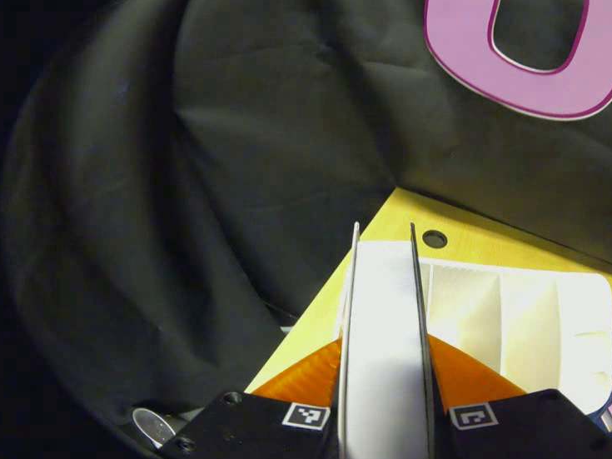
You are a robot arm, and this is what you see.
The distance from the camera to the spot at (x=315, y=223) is 525 millimeters.
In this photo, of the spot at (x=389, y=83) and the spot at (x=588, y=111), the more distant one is the spot at (x=389, y=83).
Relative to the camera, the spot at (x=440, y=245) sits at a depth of 416 millimeters.
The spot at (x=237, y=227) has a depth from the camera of 503 millimeters.
